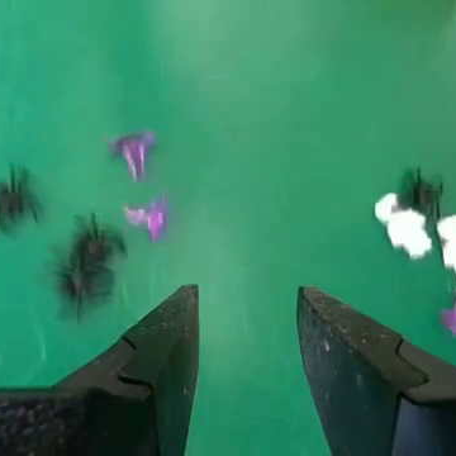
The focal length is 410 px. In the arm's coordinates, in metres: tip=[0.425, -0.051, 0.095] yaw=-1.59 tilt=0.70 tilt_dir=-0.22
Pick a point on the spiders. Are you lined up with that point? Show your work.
Spiders: pixel (85, 259)
Going straight down, the gripper lands at: (202, 335)
Gap right in the picture ≈ -0.057 m
Gap up in the picture ≈ 0.035 m
Picture right, in the arm's axes = (cos(yaw), sin(yaw)) = (cos(-1.59), sin(-1.59)) = (-0.019, -1.000)
Picture up, in the arm's axes = (-sin(yaw), cos(yaw)) = (1.000, -0.019)
Move = gap right × picture right + gap up × picture up = -0.057 × (-0.019, -1.000) + 0.035 × (1.000, -0.019) = (0.036, 0.056) m
New position = tip + move = (0.425, -0.051) + (0.036, 0.056) = (0.461, 0.005) m
Distance to move = √(0.036² + 0.056²) = 0.067 m
Lined up (within 0.02 m)? 0.067 ≥ 0.02, so no
